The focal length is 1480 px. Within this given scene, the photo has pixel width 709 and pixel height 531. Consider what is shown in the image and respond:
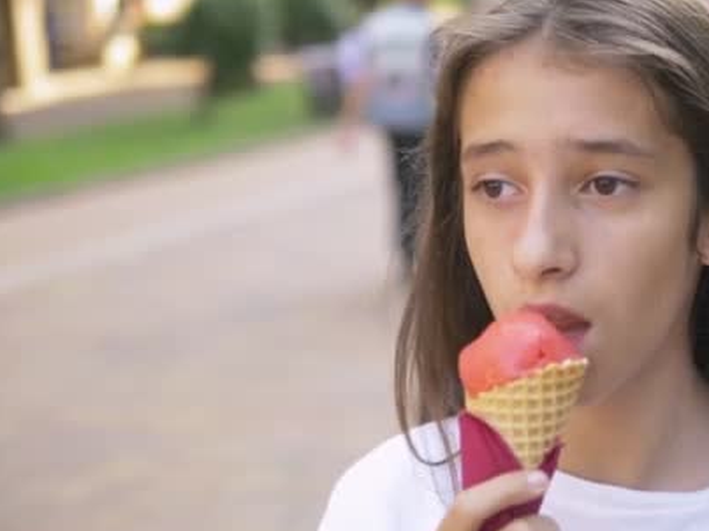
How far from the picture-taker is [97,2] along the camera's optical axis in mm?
30429

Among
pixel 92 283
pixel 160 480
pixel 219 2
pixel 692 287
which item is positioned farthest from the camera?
pixel 219 2

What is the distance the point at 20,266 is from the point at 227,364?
13.0ft

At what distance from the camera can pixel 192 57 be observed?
2282cm

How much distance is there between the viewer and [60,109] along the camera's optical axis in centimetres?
2408

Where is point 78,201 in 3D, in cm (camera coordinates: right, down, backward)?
(-282, -66, -1522)

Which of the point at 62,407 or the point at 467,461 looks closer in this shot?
the point at 467,461

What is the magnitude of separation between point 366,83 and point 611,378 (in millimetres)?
7807

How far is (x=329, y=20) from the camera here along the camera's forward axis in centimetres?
2880

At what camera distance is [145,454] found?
22.1 feet

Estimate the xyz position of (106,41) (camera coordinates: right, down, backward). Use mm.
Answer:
(-4907, -4442, -29435)

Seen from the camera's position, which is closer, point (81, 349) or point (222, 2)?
point (81, 349)

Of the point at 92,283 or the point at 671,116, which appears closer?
the point at 671,116

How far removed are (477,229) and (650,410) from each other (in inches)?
13.1

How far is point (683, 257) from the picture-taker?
5.60 feet

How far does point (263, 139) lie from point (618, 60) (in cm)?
1812

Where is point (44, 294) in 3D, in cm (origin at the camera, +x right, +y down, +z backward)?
(-217, 20, -1045)

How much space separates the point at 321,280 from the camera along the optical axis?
413 inches

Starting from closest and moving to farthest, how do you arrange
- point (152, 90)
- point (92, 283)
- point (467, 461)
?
point (467, 461), point (92, 283), point (152, 90)

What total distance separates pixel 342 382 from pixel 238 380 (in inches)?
22.8

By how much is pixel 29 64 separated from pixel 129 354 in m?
19.7

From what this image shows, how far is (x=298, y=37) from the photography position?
29091mm

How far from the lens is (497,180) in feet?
5.45
